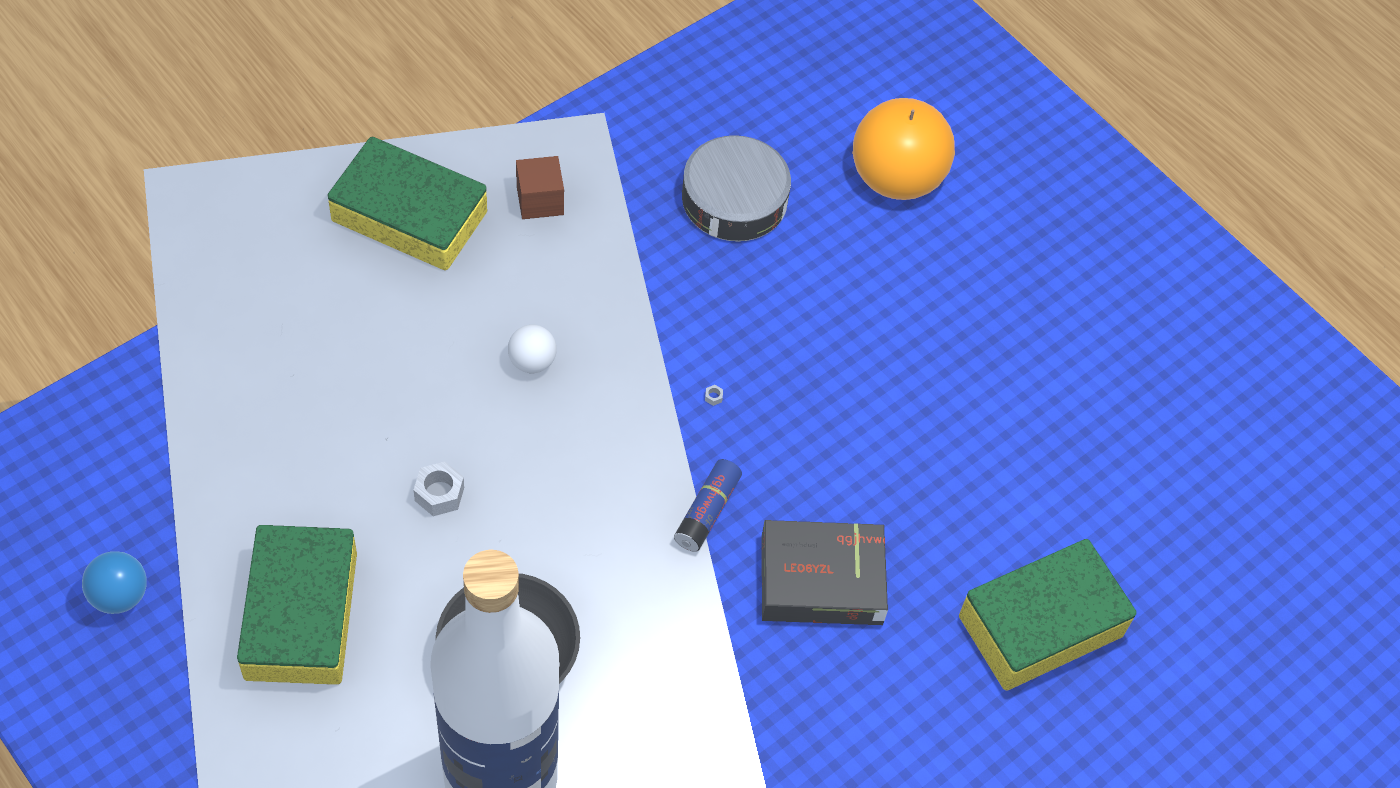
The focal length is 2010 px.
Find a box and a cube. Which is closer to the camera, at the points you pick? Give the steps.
Box: at (824, 572), depth ~ 141.6 cm
Cube: at (540, 187), depth ~ 156.5 cm
Compare the depths: 141.6 < 156.5
Closer: box
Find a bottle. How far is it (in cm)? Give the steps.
Pixel: (496, 685)
Opposite edges: (431, 668), (558, 668)
Span in pixels = 558 - 431 = 127 px
True span ~ 7.4 cm
Distance from the camera = focal length * true span / span in pixels = 2010 * 7.4 / 127 = 117.1 cm
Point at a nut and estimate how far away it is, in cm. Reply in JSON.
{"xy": [435, 476], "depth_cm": 145.3}
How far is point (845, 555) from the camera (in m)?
1.42
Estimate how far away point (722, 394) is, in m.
1.51
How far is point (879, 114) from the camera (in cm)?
158.3
